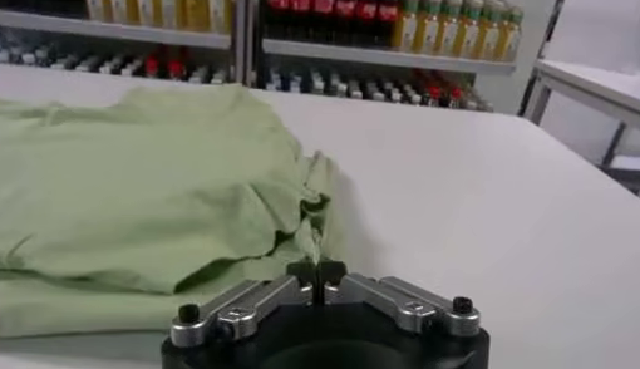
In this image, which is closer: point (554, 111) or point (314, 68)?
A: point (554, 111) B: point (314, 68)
B
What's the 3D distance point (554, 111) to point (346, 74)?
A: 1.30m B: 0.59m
A
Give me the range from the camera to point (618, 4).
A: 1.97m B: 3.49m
A
